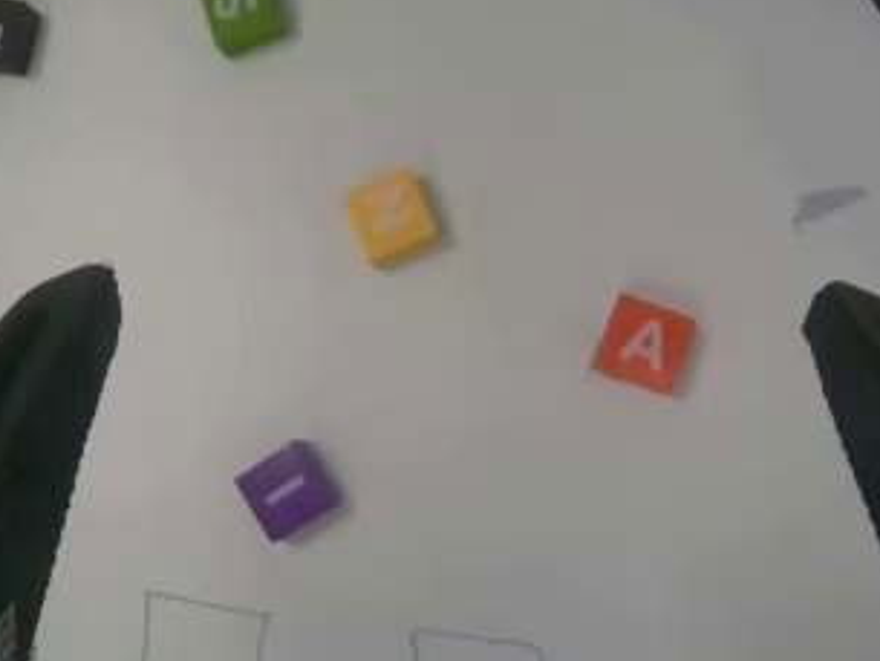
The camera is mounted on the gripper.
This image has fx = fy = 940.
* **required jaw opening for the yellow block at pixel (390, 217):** 31 millimetres
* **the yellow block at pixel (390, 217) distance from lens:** 369 millimetres
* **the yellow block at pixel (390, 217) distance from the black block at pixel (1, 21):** 195 millimetres
